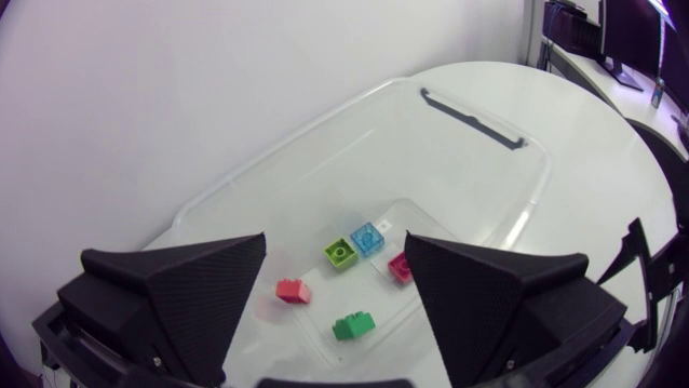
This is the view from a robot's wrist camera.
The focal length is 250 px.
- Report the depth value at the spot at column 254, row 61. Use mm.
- 351 millimetres
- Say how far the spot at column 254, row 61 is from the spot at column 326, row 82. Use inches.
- 6.5 inches
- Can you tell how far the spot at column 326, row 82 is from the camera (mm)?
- 469 millimetres
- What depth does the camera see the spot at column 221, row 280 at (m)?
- 0.069 metres
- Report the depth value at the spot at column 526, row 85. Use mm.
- 488 millimetres
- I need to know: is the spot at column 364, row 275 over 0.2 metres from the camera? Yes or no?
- Yes
